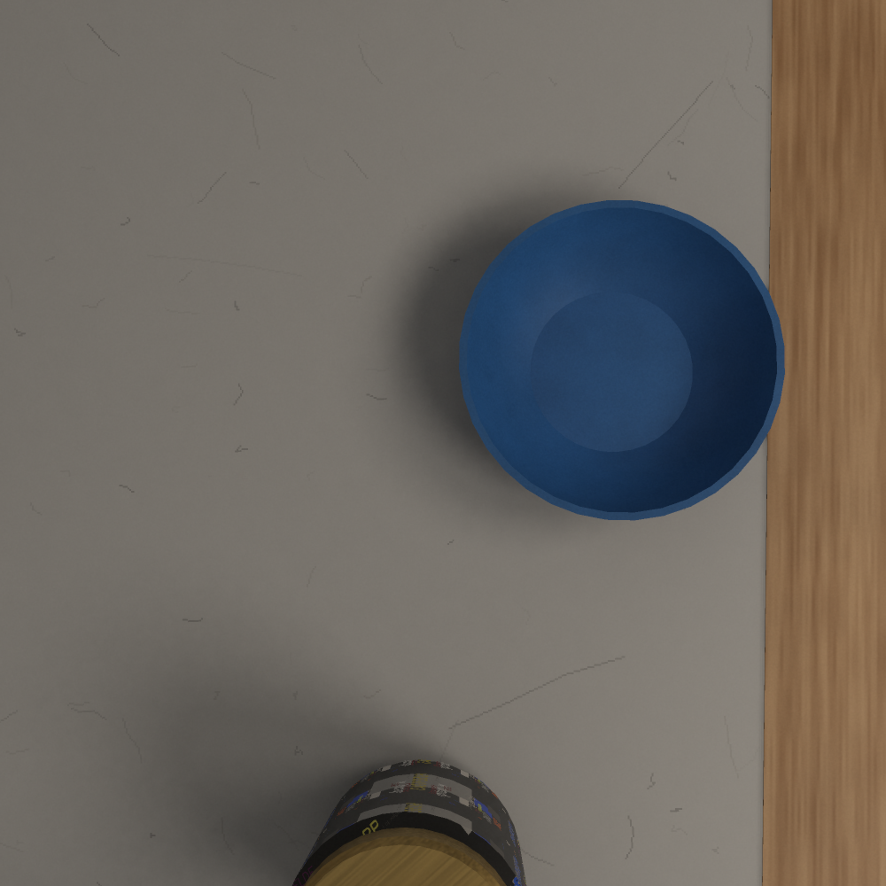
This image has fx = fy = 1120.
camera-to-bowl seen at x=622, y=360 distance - 0.461m
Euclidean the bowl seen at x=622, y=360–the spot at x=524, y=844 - 0.198m
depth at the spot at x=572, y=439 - 0.458m
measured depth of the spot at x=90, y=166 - 0.479m
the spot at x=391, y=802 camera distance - 0.368m
